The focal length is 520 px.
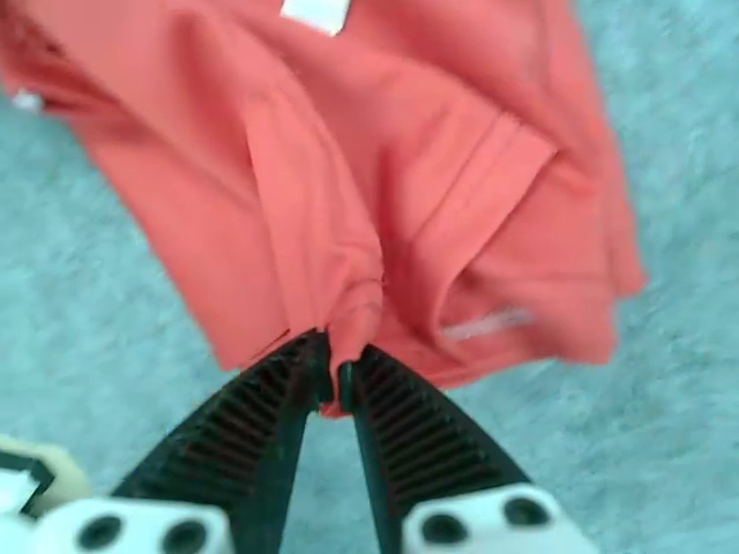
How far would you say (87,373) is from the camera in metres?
0.218

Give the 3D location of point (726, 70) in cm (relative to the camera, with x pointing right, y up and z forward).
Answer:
(10.7, 5.8, 15.3)

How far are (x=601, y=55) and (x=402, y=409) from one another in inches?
4.73

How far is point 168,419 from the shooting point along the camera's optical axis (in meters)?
0.228

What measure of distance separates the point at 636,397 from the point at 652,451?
0.106 ft

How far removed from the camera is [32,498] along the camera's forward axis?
0.247 m

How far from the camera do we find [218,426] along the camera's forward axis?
0.096m

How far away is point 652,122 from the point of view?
0.529 ft

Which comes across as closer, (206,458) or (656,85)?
(206,458)

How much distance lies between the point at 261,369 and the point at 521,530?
6.1cm

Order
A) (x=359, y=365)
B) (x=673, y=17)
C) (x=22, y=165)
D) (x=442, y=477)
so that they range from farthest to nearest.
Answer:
(x=22, y=165)
(x=673, y=17)
(x=359, y=365)
(x=442, y=477)

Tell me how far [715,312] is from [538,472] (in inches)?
3.88

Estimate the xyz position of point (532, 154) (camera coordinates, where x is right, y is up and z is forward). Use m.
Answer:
(0.048, 0.033, 0.149)

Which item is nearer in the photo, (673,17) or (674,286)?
(673,17)

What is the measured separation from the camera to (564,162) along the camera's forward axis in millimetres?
153

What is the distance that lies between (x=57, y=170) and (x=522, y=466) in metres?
0.217

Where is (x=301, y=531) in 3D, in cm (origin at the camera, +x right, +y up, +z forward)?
(-3.0, -12.9, 25.9)

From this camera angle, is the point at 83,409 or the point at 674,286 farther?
the point at 83,409

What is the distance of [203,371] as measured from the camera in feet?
0.703

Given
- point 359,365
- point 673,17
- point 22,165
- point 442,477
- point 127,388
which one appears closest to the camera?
point 442,477

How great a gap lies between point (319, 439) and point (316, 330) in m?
0.112

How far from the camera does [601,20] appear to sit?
5.88 inches

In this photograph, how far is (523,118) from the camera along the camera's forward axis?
0.149 meters
